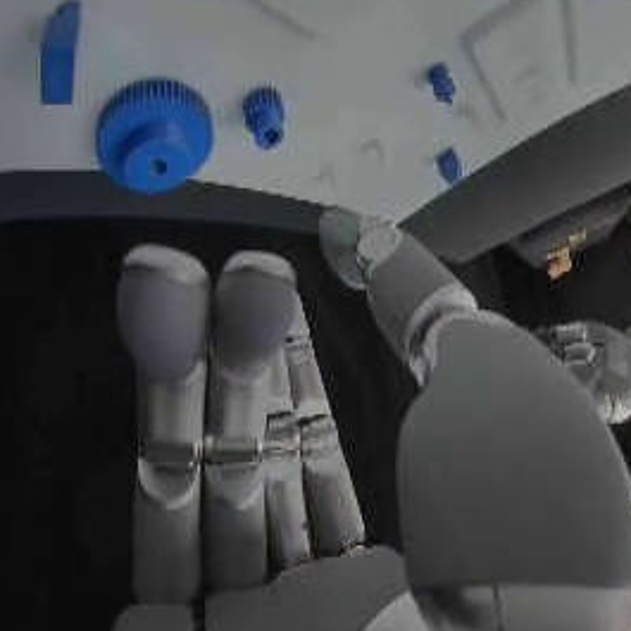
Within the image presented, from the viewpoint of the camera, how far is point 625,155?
0.319 metres

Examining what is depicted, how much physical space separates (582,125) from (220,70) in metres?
0.352

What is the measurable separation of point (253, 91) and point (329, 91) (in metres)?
0.045

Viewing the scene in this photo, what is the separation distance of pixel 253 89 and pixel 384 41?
7.2cm

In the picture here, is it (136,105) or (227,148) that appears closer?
(136,105)

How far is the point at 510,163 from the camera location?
315 mm

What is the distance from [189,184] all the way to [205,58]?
0.093 meters

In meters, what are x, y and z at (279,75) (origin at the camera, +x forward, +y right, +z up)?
(0.157, -0.022, 0.103)

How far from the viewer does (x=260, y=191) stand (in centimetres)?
25.1

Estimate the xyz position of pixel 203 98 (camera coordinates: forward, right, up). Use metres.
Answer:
(0.155, -0.061, 0.092)

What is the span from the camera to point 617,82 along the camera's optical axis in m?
0.173

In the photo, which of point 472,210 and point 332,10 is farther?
point 472,210

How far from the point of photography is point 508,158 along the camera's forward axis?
0.993 feet

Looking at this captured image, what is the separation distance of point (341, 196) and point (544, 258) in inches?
66.55

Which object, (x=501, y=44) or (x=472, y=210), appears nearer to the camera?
(x=501, y=44)

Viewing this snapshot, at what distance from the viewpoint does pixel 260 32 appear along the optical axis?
0.130 metres

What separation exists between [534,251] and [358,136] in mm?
1555

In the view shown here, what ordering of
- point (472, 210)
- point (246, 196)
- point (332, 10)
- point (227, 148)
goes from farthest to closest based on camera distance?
point (472, 210)
point (246, 196)
point (227, 148)
point (332, 10)

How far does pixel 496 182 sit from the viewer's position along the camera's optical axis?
1.161 ft

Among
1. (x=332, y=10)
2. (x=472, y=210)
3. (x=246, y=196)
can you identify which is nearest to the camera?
(x=332, y=10)

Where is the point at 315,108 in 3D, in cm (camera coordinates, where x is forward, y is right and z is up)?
(18.7, -0.3, 10.3)

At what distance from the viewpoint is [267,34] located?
0.132 m

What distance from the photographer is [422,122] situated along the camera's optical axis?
22.1 cm
